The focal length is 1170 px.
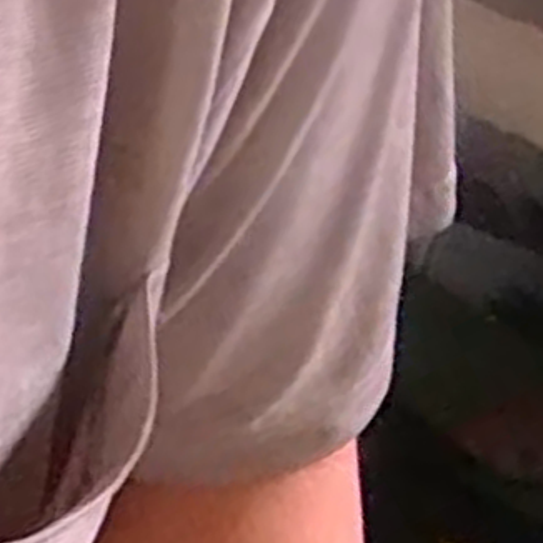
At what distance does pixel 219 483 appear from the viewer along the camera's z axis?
30.7 cm

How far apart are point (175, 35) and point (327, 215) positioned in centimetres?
7.8

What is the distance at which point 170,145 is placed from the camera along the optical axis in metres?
0.204

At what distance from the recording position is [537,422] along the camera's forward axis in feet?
4.372

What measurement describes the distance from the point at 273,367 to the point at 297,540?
0.173 feet

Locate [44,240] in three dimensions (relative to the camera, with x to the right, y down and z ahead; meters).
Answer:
(-0.037, -0.005, 0.188)

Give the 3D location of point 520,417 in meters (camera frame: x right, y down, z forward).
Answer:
(0.277, 0.160, 1.343)

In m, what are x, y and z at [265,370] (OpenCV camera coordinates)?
(-0.002, 0.024, 0.288)

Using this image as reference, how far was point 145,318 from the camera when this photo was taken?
21.7 centimetres

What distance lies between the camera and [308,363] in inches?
11.63

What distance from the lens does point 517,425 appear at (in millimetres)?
1341

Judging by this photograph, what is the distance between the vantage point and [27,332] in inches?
7.69

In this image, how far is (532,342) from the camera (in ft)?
4.457

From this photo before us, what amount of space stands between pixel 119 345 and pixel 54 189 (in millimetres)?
46

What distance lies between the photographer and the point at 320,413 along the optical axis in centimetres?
30.7
